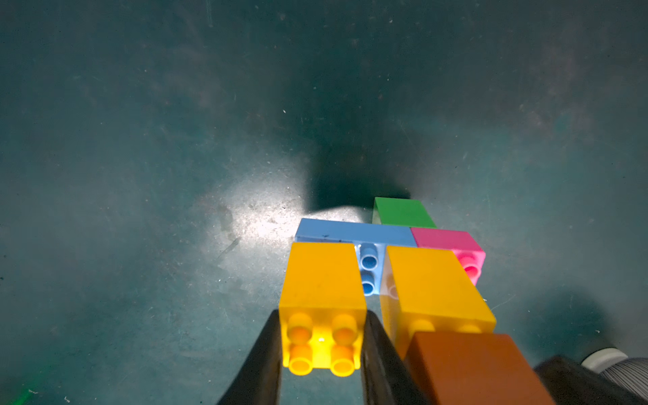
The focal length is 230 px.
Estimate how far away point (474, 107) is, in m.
0.142
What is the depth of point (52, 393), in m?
0.218
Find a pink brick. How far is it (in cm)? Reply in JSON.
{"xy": [442, 239], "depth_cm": 11.5}
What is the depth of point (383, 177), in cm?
15.6
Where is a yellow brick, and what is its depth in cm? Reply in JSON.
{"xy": [322, 304], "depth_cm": 8.1}
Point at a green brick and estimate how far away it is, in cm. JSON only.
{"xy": [395, 211], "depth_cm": 14.2}
